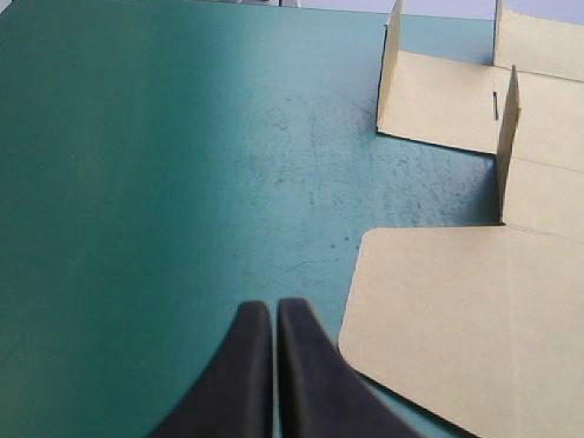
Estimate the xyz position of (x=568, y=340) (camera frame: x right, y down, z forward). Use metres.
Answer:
(0.166, 0.073, 0.366)

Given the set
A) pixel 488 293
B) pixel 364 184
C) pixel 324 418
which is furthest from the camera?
pixel 364 184

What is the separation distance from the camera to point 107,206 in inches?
16.53

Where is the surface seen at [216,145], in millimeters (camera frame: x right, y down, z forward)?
(-65, -63, 490)

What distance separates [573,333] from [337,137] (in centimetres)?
24.2

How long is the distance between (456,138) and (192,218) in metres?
0.26

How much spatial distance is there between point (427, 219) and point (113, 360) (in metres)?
0.24

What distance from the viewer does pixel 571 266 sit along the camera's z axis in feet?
1.36

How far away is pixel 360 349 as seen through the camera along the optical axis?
346 millimetres

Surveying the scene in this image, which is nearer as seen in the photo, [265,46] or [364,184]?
[364,184]

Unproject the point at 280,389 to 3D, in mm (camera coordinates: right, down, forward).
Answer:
(-2, 30, 105)

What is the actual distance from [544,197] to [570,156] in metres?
0.08

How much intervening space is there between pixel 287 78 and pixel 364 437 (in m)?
0.55

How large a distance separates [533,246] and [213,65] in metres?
0.35

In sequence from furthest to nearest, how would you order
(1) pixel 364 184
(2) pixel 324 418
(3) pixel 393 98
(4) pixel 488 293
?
(3) pixel 393 98 → (1) pixel 364 184 → (4) pixel 488 293 → (2) pixel 324 418

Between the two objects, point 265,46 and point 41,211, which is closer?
point 41,211

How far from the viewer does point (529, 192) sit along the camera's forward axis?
477 mm

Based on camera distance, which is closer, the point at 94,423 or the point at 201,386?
the point at 201,386

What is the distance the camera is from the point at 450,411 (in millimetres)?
322

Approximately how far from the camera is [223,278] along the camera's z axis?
37.8 centimetres

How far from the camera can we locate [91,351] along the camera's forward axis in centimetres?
32.8

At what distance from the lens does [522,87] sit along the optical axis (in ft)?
2.02

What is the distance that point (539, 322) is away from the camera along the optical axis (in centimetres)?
37.5
